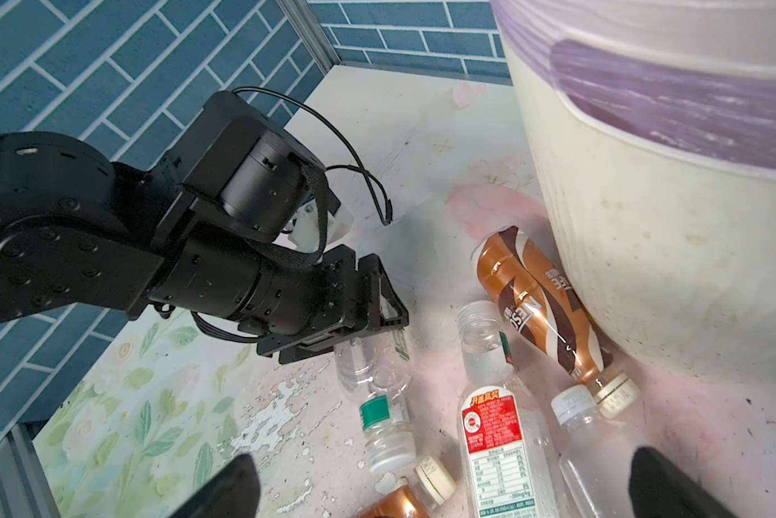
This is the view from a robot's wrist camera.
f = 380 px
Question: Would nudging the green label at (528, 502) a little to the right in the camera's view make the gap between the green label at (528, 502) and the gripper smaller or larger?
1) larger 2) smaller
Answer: 1)

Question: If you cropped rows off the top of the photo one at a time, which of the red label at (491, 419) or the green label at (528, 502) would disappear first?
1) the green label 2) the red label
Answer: 2)

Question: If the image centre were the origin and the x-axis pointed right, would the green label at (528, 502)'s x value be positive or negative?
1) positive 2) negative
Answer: 1)

